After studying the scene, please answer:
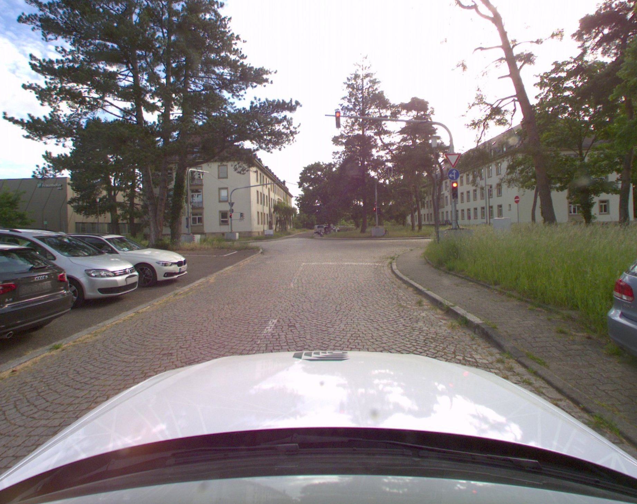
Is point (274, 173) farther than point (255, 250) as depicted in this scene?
Yes

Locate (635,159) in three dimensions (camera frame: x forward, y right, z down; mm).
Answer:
(23221, 22294, -6461)

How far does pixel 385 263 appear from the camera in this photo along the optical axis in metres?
14.1

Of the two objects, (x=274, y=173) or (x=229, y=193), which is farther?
(x=274, y=173)

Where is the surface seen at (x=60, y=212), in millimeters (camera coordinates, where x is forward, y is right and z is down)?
(50657, -39519, -5985)

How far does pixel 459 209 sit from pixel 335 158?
3820 cm

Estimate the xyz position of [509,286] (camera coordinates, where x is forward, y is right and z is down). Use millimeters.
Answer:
(6715, 3789, 656)

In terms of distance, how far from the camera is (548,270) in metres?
6.25

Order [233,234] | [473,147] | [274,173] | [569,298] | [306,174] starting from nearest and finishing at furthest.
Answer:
[569,298]
[473,147]
[233,234]
[306,174]
[274,173]

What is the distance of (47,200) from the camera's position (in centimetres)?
5051

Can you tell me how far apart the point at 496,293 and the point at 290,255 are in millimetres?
12664

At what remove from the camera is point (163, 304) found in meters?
7.64

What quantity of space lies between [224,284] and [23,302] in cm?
539

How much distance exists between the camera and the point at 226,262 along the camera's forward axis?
15419 mm

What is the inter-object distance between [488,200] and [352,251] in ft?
160

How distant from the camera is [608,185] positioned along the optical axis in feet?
77.8

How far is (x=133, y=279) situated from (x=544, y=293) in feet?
27.1

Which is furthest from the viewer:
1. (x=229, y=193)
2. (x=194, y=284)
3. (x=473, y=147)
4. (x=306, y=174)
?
(x=306, y=174)

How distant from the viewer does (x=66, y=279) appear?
211 inches

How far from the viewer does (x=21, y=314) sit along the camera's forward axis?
14.4ft

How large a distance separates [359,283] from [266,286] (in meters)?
2.44

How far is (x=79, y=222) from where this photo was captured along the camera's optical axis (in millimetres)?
53371

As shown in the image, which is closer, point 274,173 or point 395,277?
point 395,277
